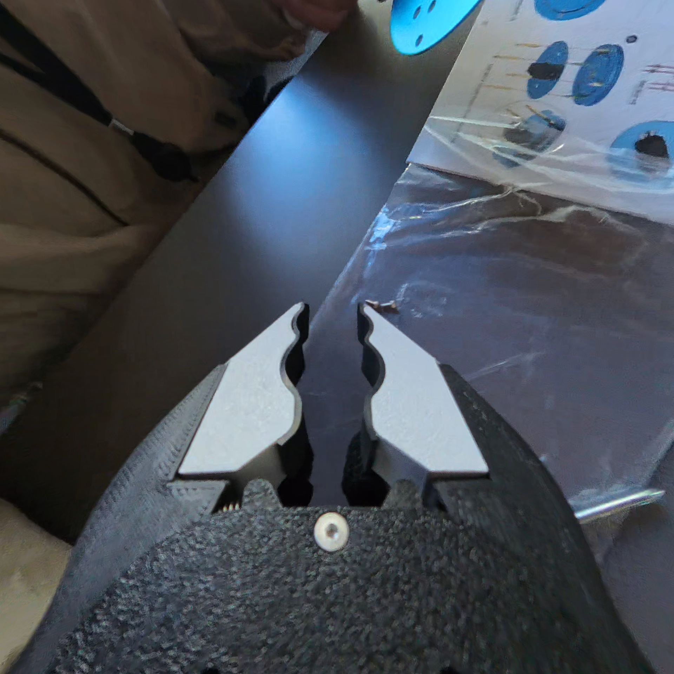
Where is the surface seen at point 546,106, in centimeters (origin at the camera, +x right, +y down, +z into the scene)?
(12.2, -13.5, 16.5)

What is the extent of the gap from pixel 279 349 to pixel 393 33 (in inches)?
6.54

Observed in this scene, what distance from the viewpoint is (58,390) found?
22.4cm

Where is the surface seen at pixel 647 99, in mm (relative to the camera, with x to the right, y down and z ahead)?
(166, -127, 151)

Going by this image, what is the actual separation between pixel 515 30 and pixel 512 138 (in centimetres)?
7.8

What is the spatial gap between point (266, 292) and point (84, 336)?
163 mm

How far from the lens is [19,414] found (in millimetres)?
231

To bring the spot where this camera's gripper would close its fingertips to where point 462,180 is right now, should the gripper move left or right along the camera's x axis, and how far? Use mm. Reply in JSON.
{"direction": "right", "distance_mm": 76}

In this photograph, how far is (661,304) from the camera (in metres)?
0.134

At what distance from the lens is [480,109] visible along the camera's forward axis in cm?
17.6

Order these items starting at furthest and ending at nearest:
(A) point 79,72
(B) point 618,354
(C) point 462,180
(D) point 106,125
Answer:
(D) point 106,125 > (A) point 79,72 > (C) point 462,180 > (B) point 618,354

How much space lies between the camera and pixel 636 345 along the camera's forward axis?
0.439ft

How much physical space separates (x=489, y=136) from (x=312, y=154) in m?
0.115

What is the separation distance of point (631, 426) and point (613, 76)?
7.47 inches

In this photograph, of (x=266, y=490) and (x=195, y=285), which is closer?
(x=266, y=490)

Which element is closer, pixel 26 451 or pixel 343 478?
pixel 343 478

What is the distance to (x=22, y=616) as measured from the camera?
0.484ft

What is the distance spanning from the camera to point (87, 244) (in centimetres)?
21.8

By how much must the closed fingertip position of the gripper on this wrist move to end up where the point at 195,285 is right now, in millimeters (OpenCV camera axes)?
(-104, -23, 57)

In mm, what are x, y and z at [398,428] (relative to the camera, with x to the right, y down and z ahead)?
(16, 24, 72)

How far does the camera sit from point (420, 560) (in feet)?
0.151

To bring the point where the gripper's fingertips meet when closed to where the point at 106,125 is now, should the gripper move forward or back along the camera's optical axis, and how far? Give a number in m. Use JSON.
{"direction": "forward", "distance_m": 0.068}

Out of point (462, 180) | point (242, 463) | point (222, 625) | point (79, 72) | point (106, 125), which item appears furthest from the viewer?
point (106, 125)

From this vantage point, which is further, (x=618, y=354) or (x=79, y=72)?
(x=79, y=72)

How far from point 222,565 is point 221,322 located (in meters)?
0.170

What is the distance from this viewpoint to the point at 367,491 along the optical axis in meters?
0.153

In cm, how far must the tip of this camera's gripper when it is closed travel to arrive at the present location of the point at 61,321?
23.2
